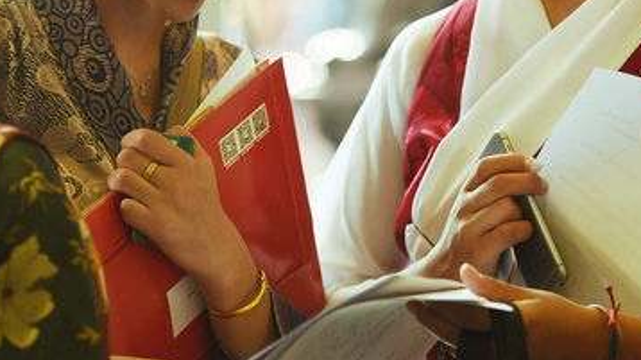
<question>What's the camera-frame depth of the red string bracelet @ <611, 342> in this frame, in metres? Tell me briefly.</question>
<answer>About 1.28 m from the camera.</answer>
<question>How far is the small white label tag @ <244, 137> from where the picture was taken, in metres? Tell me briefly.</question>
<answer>1.37 m from the camera.</answer>
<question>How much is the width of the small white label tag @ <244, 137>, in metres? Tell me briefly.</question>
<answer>Close to 0.02 m.</answer>
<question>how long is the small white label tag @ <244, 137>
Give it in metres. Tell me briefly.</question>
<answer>close to 0.05 m</answer>
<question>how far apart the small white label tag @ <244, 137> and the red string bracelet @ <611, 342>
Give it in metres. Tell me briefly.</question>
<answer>They're about 0.28 m apart.</answer>
